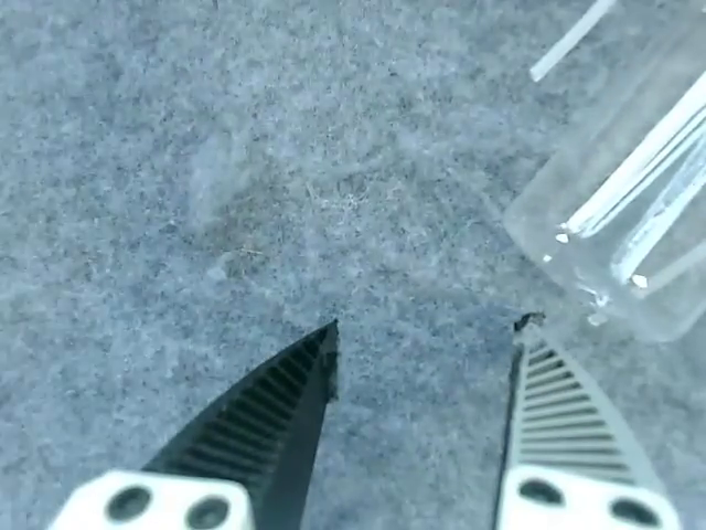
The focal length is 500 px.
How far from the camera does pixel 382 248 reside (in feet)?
0.434

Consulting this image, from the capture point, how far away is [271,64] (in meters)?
0.139

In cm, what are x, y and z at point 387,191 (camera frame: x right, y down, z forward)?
(1.0, -1.9, 13.2)

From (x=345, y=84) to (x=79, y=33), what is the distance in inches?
3.32

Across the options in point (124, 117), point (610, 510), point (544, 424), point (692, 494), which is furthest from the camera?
point (124, 117)

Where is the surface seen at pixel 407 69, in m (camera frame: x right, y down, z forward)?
(0.015, -0.052, 0.132)

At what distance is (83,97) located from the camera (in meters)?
0.150

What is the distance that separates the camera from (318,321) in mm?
136

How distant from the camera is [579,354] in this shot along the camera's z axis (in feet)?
0.407

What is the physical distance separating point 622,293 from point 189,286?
114 mm

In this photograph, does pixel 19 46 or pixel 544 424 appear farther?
pixel 19 46

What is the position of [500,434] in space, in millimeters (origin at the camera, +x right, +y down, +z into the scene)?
(37, 43, 126)

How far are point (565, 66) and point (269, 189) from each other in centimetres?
8.3

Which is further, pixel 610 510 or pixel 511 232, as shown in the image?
pixel 511 232

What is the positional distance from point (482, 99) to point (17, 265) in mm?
145

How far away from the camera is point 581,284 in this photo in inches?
4.88

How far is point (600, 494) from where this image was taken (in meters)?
0.075

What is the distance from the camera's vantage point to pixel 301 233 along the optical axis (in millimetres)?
136

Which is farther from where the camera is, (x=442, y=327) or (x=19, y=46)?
(x=19, y=46)

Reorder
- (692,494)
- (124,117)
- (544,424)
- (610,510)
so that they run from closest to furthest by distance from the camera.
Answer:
(610,510)
(544,424)
(692,494)
(124,117)

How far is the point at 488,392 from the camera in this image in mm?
127

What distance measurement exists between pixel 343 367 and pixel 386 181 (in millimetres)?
51

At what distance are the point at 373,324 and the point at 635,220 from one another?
69mm
